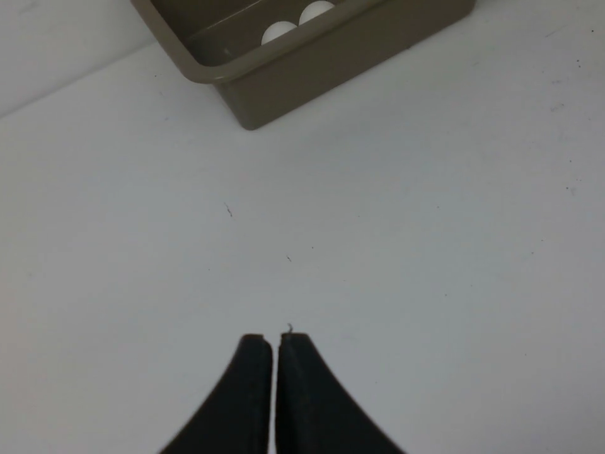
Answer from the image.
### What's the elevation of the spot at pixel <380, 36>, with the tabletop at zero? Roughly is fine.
39 millimeters

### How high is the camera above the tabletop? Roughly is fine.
342 millimeters

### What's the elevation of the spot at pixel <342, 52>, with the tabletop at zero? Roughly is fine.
44 millimeters

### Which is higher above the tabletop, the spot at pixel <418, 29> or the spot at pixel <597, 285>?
the spot at pixel <418, 29>

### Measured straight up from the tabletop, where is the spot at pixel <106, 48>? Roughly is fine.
16 millimeters

